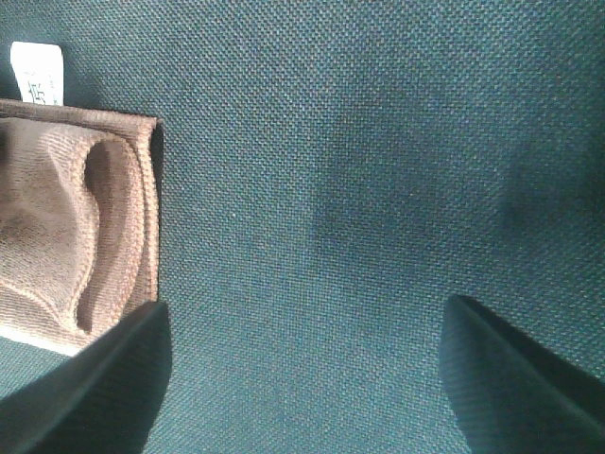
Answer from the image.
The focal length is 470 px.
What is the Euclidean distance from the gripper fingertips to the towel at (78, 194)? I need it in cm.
My estimate: 10.8 cm.

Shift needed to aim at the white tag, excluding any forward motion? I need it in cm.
Shift it 11.5 cm left and 5.8 cm up.

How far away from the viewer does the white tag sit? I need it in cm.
Roughly 21.1 cm.

